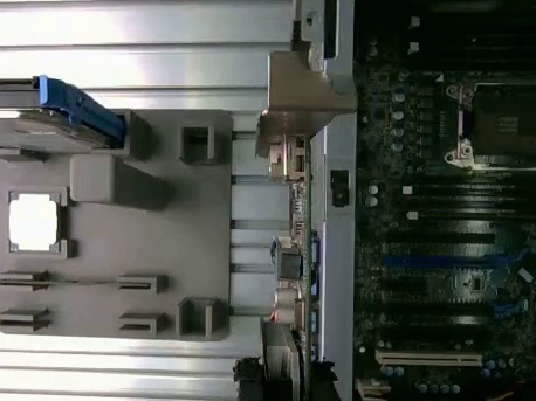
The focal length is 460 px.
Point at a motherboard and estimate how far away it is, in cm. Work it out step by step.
Position in the image: (495, 168)
Edge pixels: (494, 34), (494, 399)
Size in the image = 399 - 34 = 365 px
Real size: about 30.1 cm
Distance from the camera = focal length * real size / size in the image = 460 * 30.1 / 365 = 37.9 cm
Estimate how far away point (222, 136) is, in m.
0.412
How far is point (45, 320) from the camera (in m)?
0.425
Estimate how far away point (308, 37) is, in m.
0.258
